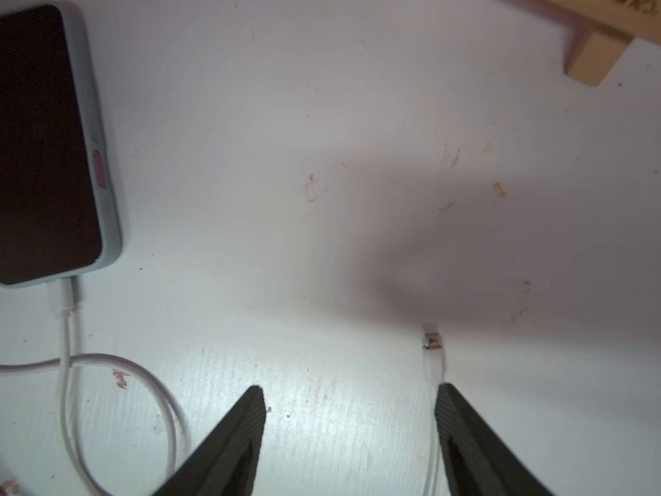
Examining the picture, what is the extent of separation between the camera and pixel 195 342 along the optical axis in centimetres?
17.1

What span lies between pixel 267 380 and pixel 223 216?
94mm

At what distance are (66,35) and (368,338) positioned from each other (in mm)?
242

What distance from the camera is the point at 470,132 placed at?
0.157 metres

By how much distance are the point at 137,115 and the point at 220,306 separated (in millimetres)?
121

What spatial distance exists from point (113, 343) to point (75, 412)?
0.144 ft

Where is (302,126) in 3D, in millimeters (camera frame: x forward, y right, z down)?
(167, -16, -68)

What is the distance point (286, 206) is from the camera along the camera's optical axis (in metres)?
0.167

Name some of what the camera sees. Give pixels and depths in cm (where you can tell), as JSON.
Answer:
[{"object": "white charging cable", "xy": [431, 340]}, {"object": "white table", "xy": [341, 172], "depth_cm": 16.4}]

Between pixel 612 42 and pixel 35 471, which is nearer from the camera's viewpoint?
pixel 612 42

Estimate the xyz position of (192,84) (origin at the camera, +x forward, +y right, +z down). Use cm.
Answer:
(17.5, -8.4, -9.4)

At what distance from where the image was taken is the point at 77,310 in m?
0.179

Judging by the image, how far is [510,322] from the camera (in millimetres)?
153

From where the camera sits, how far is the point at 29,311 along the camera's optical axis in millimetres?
182

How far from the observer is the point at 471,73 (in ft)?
0.515

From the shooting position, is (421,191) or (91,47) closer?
(421,191)

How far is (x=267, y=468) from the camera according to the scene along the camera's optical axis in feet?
0.540
